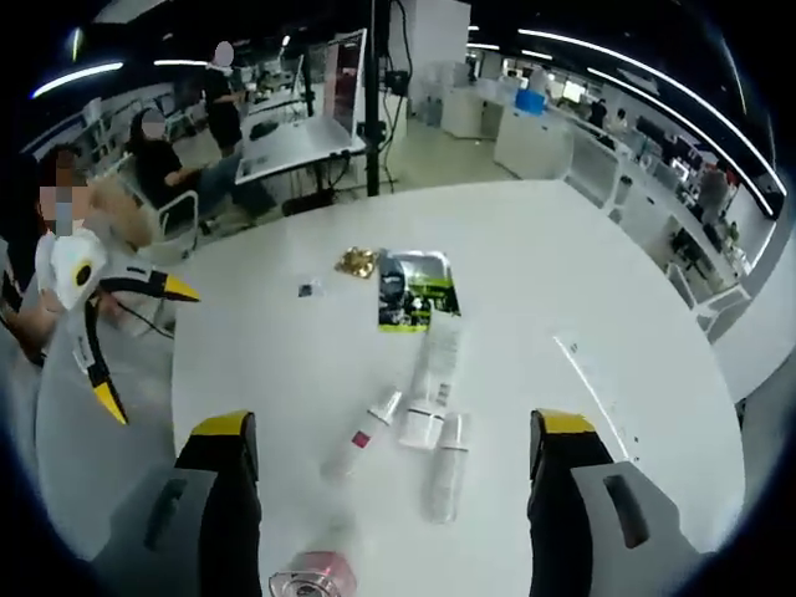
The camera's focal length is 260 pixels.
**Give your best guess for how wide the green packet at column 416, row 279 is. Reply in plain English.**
The span of the green packet at column 416, row 279 from edge to edge is 4.5 in.

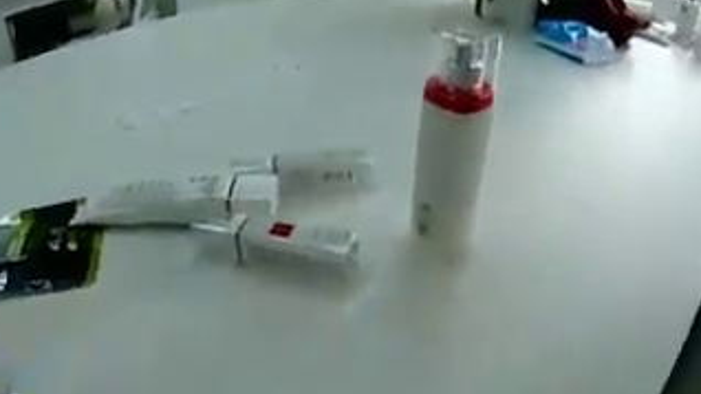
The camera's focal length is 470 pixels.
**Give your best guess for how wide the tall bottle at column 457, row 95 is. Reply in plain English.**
The span of the tall bottle at column 457, row 95 from edge to edge is 1.7 in.

